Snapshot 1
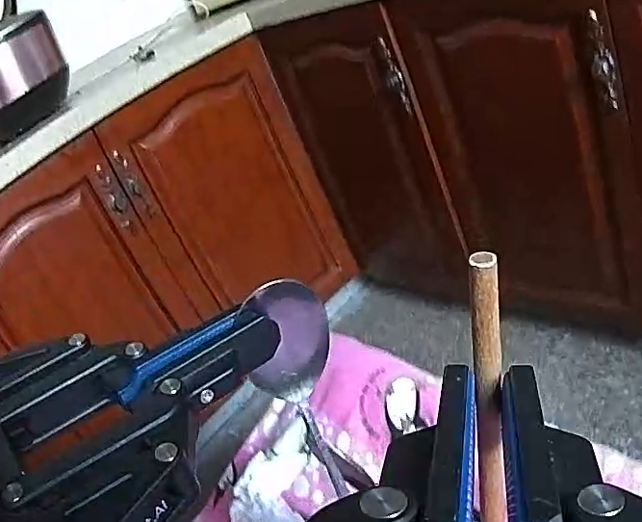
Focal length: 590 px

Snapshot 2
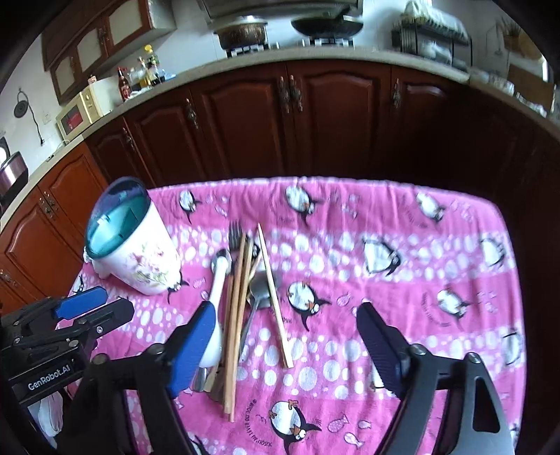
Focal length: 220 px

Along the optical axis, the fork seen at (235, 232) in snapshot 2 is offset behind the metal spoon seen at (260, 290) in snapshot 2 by 6.9 cm.
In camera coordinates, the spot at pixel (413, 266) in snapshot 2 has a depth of 24.2 cm.
